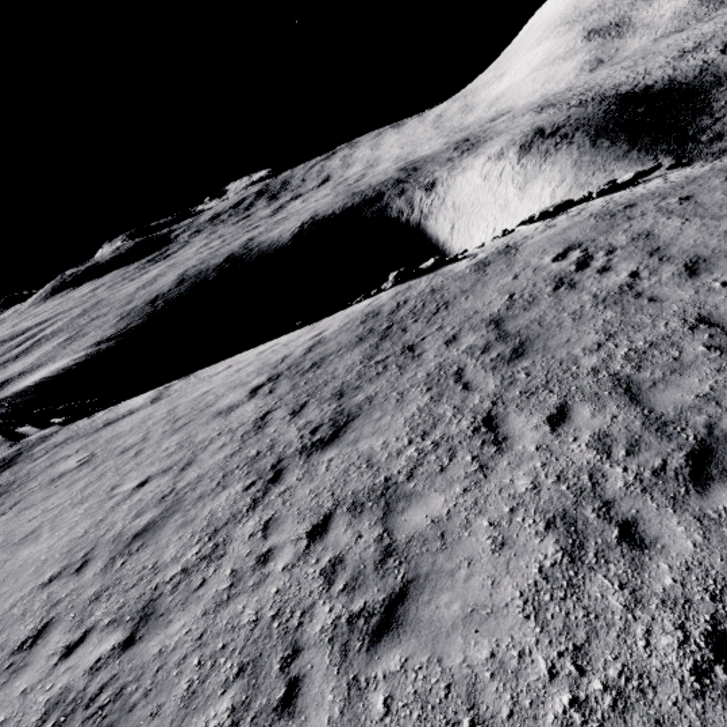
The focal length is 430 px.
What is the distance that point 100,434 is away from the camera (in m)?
14.5

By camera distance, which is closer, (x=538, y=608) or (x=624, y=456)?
(x=538, y=608)

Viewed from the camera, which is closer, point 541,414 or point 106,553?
point 541,414

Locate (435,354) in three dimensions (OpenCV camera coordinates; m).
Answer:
(1.69, -0.19, 10.27)

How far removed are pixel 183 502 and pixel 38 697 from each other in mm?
3577

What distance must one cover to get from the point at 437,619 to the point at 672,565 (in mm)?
2450

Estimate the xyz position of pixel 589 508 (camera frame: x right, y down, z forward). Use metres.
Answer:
(2.73, 1.77, 5.25)

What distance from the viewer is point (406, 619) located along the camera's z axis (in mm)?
4845

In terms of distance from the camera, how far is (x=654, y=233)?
38.3 feet

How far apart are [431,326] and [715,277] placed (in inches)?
235

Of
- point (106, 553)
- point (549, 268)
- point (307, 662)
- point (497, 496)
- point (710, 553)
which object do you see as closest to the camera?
point (710, 553)

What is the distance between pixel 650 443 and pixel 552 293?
19.0 ft

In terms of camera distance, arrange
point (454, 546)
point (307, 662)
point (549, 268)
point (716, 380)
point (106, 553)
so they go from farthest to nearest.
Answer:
point (549, 268) > point (106, 553) > point (716, 380) > point (454, 546) > point (307, 662)

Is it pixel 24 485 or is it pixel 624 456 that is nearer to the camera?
pixel 624 456

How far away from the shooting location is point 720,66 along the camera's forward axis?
72.7 meters

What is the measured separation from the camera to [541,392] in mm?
7551

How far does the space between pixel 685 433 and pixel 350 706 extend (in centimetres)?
523

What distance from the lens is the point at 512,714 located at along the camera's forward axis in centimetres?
374

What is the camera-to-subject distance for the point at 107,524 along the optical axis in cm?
906

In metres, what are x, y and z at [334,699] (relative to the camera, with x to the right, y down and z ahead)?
(-0.31, 3.50, 4.37)

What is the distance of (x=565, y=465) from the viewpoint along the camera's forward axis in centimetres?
596

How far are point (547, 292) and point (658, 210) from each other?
212 inches

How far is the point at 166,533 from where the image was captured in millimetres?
7987
